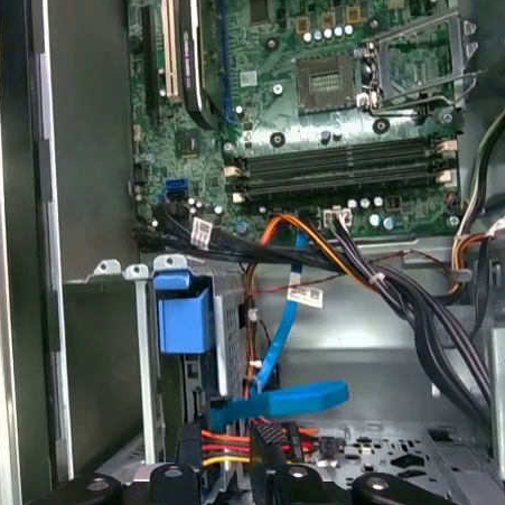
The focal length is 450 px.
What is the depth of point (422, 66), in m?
0.32
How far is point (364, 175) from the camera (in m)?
0.32
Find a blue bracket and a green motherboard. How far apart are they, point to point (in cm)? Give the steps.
Blue bracket: at (321, 395), depth ≈ 18.3 cm
Green motherboard: at (284, 78), depth ≈ 34.2 cm
Gap across the image ≈ 20.2 cm
Depth gap = 34.2 − 18.3 = 15.9 cm
Straight-line distance = √(gap across the image² + depth gap²) = √(20.2² + 15.9²) = 25.7 cm
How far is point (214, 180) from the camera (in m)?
0.35
